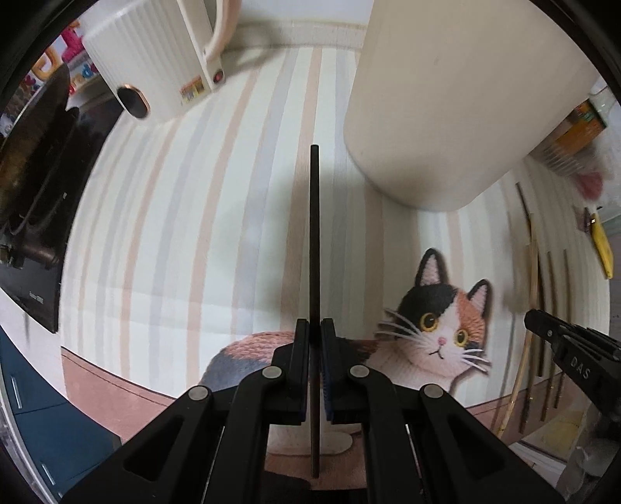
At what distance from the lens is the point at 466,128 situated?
0.091m

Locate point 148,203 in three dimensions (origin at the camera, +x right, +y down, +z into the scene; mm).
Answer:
(-171, -61, 194)

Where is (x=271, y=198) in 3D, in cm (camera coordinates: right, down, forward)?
(-3.7, -5.6, 19.7)

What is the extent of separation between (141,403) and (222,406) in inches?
7.81

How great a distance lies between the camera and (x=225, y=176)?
0.201 m

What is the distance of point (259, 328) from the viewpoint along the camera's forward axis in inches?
6.97

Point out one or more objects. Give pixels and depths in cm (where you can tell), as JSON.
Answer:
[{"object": "tall cream container", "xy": [465, 101], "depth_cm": 7.6}, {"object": "striped cat mat", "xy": [193, 232], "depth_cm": 19.0}, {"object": "white ribbed kettle", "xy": [155, 58]}, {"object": "black chopstick", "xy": [314, 232], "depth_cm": 13.2}]

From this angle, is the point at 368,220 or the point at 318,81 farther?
the point at 318,81

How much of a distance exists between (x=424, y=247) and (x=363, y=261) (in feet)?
0.196

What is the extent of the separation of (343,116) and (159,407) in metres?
0.354

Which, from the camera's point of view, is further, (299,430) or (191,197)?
(191,197)

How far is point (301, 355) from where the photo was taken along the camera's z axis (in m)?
0.084

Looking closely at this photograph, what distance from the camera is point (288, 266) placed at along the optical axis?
0.612ft

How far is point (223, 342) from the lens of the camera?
0.571ft

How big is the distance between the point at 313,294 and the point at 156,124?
297 mm

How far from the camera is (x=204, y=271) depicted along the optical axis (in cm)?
18.4

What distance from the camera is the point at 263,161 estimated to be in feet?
0.670

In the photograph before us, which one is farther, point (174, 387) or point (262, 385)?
point (174, 387)
